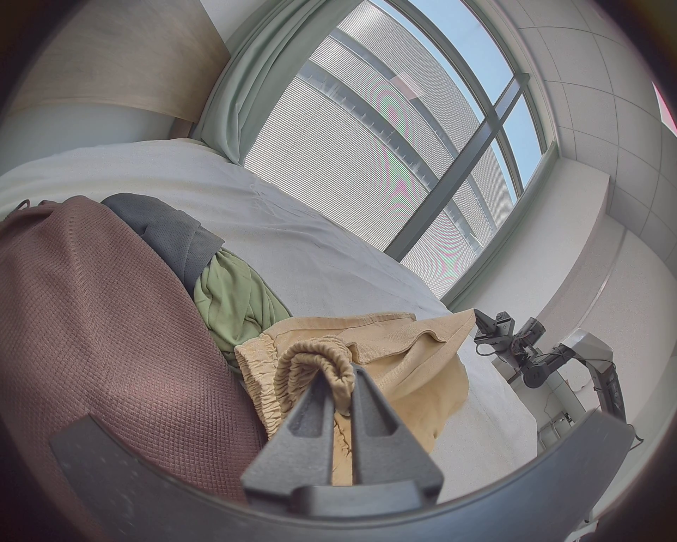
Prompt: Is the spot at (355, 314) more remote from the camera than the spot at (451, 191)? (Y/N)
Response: N

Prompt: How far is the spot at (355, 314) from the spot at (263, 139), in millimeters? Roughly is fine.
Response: 1033mm

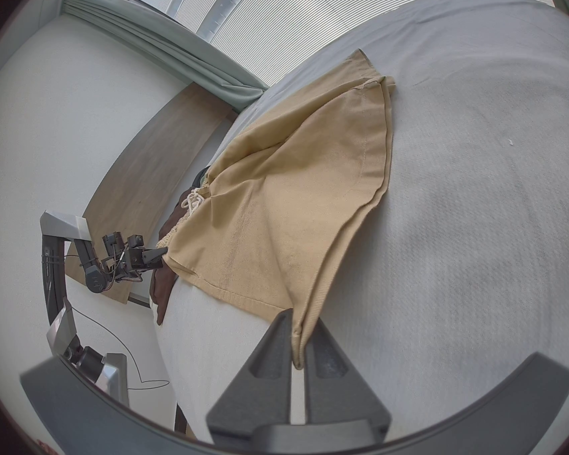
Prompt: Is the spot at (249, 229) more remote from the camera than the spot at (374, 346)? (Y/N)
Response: Y

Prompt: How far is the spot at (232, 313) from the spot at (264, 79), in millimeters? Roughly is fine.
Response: 1403mm

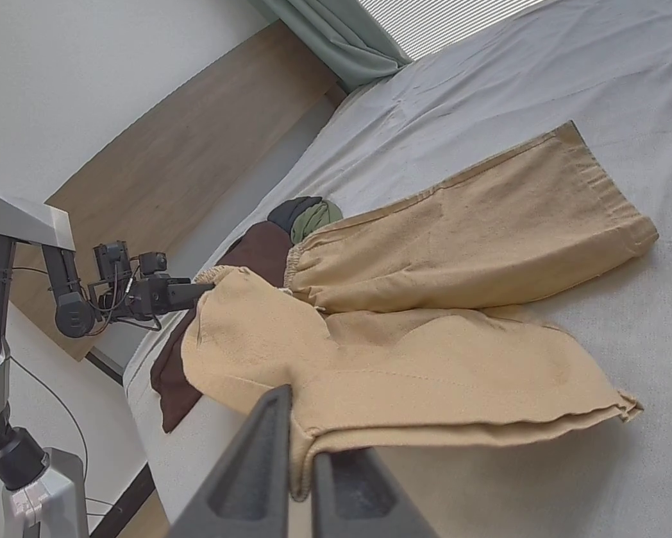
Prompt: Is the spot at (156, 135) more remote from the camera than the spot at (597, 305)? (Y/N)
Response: Y

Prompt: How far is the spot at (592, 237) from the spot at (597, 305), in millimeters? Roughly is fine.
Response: 54mm

